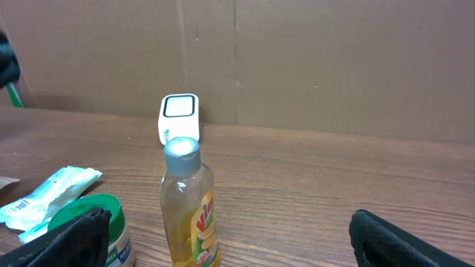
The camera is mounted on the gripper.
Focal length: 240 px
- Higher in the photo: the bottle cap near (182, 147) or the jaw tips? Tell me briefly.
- In the photo, the bottle cap near (182, 147) appears higher than the jaw tips.
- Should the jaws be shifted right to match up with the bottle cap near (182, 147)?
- No
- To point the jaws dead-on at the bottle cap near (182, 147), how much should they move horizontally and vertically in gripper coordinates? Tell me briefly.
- Shift 0.046 meters to the left and 0.026 meters down.
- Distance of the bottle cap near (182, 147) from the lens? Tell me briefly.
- About 0.206 meters from the camera.
